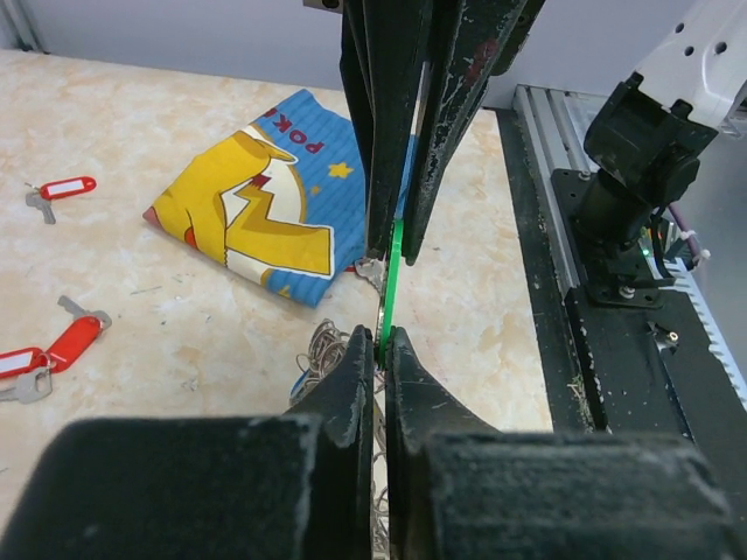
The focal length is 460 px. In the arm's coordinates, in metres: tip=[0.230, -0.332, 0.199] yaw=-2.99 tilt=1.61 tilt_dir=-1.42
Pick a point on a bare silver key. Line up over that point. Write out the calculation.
Bare silver key: pixel (32, 387)
Spot straight below the gripper: (372, 506)
Gap right in the picture ≈ -0.236 m
Gap up in the picture ≈ 0.066 m
Picture right, in the arm's axes = (cos(yaw), sin(yaw)) = (cos(-2.99), sin(-2.99)) = (-0.989, -0.151)
Picture up, in the arm's axes = (-sin(yaw), cos(yaw)) = (0.151, -0.989)
Move = gap right · picture right + gap up · picture up = -0.236 · (-0.989, -0.151) + 0.066 · (0.151, -0.989) = (0.243, -0.030) m
Target = tip + move = (0.230, -0.332) + (0.243, -0.030) = (0.473, -0.362) m
Distance to move = √(0.243² + (-0.030)²) = 0.245 m
Lined up already (within 0.02 m)? 0.245 ≥ 0.02, so no
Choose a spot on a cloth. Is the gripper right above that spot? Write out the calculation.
Cloth: pixel (271, 203)
Spot straight below the gripper: (372, 506)
Gap right in the picture ≈ -0.099 m
Gap up in the picture ≈ 0.253 m
Picture right, in the arm's axes = (cos(yaw), sin(yaw)) = (cos(-2.99), sin(-2.99)) = (-0.989, -0.151)
Picture up, in the arm's axes = (-sin(yaw), cos(yaw)) = (0.151, -0.989)
Move = gap right · picture right + gap up · picture up = -0.099 · (-0.989, -0.151) + 0.253 · (0.151, -0.989) = (0.136, -0.235) m
Target = tip + move = (0.230, -0.332) + (0.136, -0.235) = (0.366, -0.567) m
Distance to move = √(0.136² + (-0.235)²) = 0.272 m
Lined up (within 0.02 m)? 0.272 ≥ 0.02, so no
